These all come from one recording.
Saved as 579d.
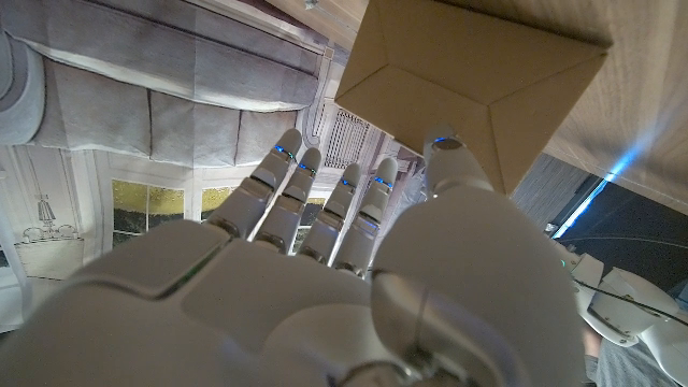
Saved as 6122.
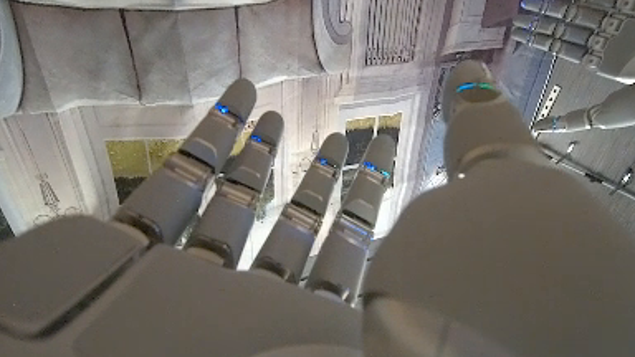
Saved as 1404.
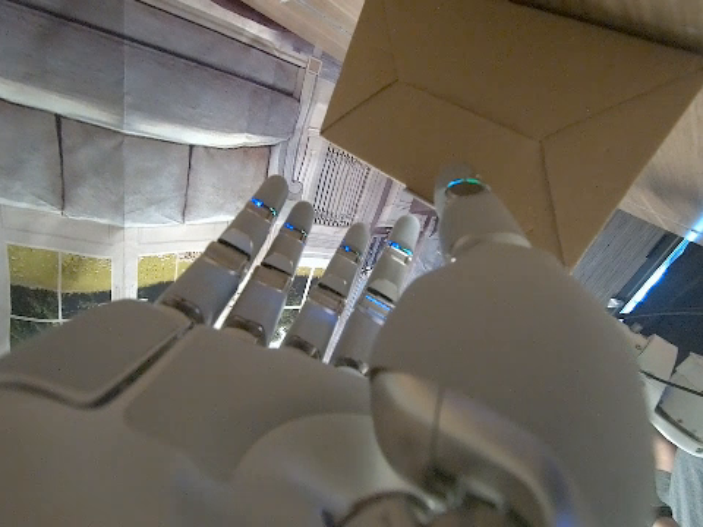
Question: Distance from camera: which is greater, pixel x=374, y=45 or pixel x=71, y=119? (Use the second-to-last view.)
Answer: Pixel x=374, y=45

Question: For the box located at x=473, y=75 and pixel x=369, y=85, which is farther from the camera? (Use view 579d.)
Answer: Pixel x=369, y=85

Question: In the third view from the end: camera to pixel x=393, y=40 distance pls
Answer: Approximately 17.2 cm

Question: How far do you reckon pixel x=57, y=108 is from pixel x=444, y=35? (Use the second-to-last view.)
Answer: Approximately 83.4 cm

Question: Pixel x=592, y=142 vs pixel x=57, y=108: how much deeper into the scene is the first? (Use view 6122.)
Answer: Approximately 130.0 cm

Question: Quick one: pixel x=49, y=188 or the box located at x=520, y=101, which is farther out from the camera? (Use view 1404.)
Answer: Pixel x=49, y=188

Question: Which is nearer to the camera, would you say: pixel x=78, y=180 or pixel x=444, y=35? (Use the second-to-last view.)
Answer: Pixel x=78, y=180

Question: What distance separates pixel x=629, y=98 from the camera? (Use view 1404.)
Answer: Approximately 13.1 cm

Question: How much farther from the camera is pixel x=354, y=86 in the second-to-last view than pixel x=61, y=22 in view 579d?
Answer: 45.1 cm

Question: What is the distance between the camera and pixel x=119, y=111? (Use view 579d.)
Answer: Approximately 51.2 cm

